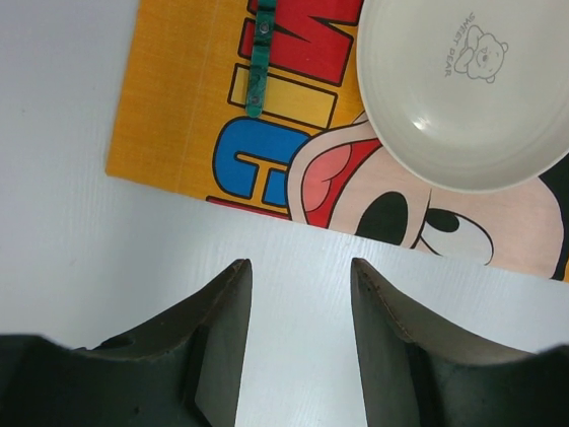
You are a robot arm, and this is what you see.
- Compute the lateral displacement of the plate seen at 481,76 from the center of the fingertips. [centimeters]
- Right by 13.4 centimeters.
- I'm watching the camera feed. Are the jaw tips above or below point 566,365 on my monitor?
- Above.
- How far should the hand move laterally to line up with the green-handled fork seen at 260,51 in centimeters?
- Left by 2.7 centimeters.
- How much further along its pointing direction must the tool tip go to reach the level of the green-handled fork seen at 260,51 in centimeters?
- Approx. 17.0 centimeters.
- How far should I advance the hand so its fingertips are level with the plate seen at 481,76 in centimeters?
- Approx. 18.9 centimeters.
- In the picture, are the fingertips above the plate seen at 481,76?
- No.
